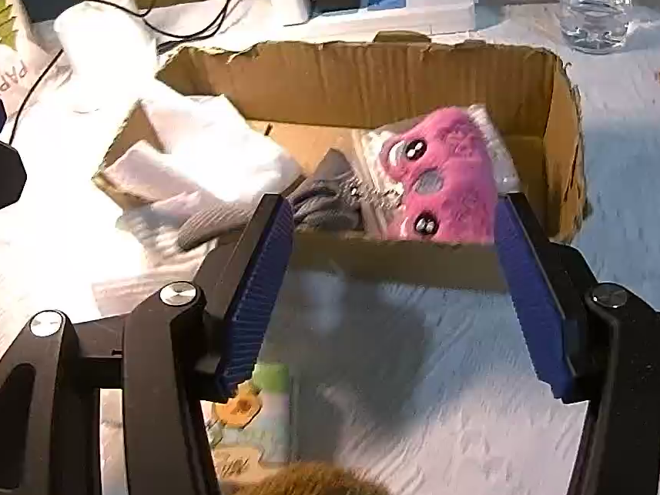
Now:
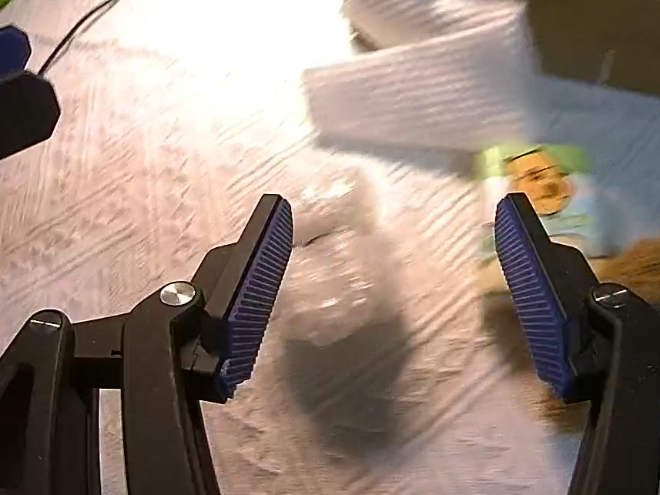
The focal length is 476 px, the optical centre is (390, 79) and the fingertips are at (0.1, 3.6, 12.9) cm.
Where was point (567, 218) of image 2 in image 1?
[250, 430]
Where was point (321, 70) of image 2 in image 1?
[99, 285]
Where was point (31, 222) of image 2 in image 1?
out of view
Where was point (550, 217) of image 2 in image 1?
[238, 429]
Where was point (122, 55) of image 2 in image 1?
out of view
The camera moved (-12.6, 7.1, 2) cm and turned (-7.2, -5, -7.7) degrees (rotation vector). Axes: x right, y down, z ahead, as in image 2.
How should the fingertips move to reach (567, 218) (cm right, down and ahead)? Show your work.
Same point in image 1: (250, 430)
Lens distortion: too large to triangulate
Estimated depth ~ 15.8 cm
Right of the camera ~ 6.4 cm
Down from the camera ~ 5.0 cm
Offset = (right, down, depth) - fingertips = (6.4, 5.0, 15.8) - (0.1, 3.6, 12.9) = (6.3, 1.4, 2.9) cm
If I closed now, would that point be between the fingertips? no
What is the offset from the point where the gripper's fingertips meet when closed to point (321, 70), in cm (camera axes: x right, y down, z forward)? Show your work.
Same point in image 1: (99, 285)
Lens distortion: too large to triangulate
Estimated depth ~ 22.1 cm
Right of the camera = (x - centre x) * depth / focal length = (321 - 390) * 22.1 / 476 = -3.2 cm
Down from the camera = (y - centre y) * depth / focal length = (70 - 79) * 22.1 / 476 = -0.4 cm
Offset = (right, down, depth) - fingertips = (-3.2, -0.4, 22.1) - (0.1, 3.6, 12.9) = (-3.3, -4.0, 9.2) cm
If I closed now, would that point be between the fingertips? no
